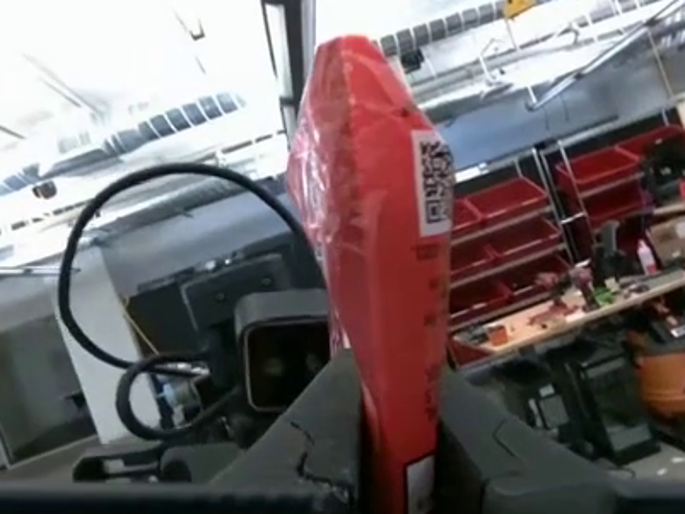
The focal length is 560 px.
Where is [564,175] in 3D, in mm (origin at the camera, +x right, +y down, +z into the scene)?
(1809, -666, 4611)

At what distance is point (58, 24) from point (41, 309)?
2843 mm

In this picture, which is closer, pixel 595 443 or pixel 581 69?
pixel 595 443

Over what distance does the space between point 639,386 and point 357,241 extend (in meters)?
3.18

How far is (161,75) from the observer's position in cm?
372.4

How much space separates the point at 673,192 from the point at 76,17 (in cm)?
407.5

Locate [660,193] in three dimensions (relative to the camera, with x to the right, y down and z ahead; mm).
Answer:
(2309, -457, 4123)

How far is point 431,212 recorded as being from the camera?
72 millimetres

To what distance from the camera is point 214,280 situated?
0.973ft

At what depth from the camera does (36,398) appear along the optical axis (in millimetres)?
4726

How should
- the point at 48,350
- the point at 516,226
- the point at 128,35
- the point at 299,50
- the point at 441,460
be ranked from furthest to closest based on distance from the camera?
the point at 48,350, the point at 516,226, the point at 128,35, the point at 299,50, the point at 441,460

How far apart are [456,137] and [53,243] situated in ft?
11.92

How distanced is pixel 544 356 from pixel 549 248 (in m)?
1.62

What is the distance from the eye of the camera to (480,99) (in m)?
4.88

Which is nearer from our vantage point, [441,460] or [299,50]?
[441,460]

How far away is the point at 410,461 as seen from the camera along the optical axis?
0.241 ft

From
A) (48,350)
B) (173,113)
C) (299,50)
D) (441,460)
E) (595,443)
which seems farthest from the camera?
(48,350)

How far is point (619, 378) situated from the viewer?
2.76 m

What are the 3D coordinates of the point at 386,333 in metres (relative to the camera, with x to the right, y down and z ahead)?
(0.006, 0.010, 0.073)

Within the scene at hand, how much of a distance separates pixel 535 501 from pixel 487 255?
14.986 ft

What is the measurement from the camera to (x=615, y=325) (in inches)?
117.86

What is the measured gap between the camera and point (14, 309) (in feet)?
15.61

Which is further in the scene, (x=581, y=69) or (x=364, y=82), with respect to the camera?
(x=581, y=69)
